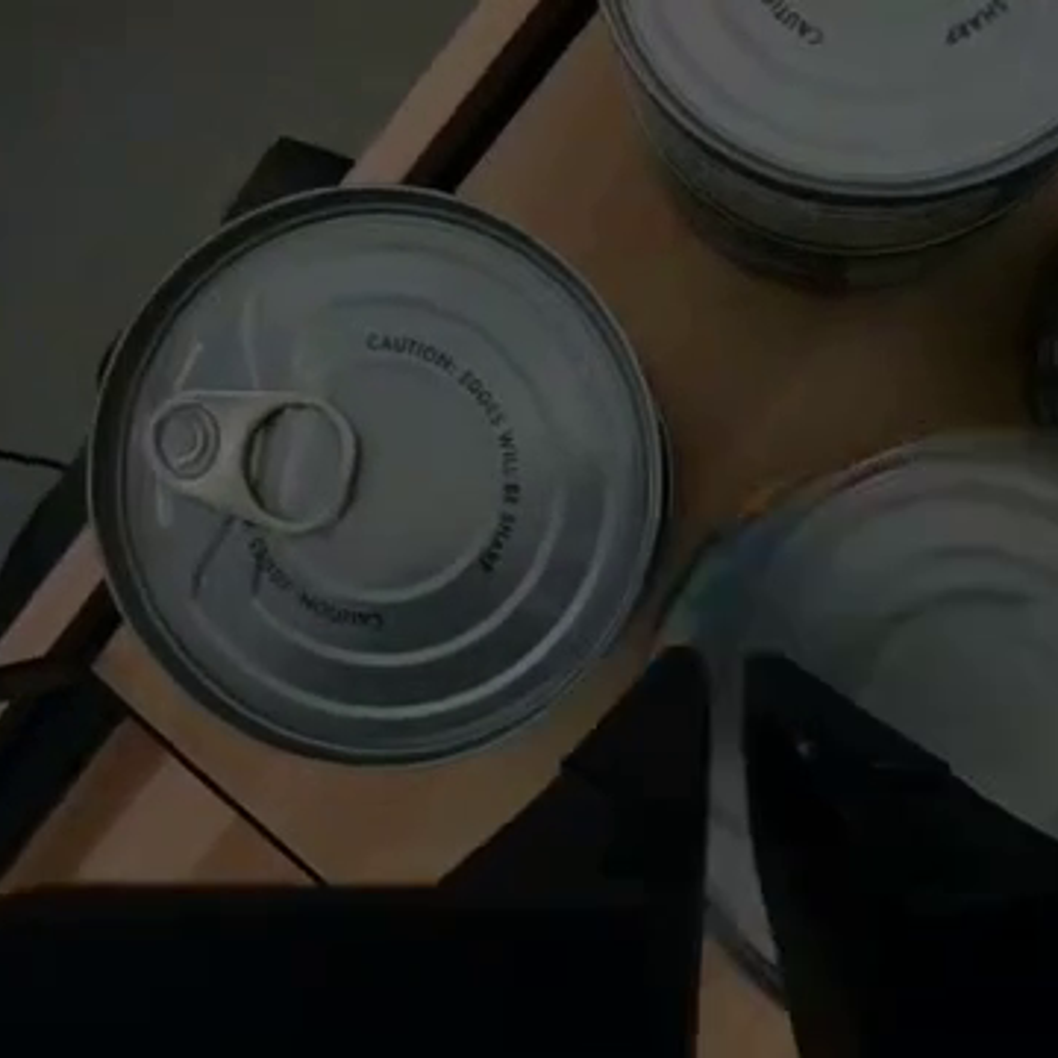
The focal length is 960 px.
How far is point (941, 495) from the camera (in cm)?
11.8
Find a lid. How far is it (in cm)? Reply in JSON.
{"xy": [380, 471], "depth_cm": 14.2}
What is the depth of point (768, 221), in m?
0.16
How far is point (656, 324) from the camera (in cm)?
19.9
